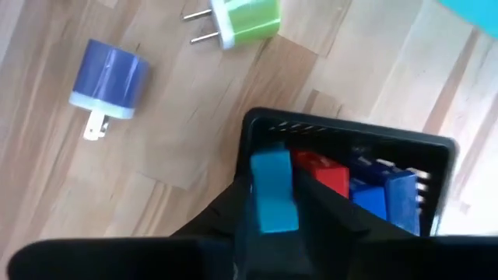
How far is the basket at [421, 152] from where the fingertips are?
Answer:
8.4 centimetres.
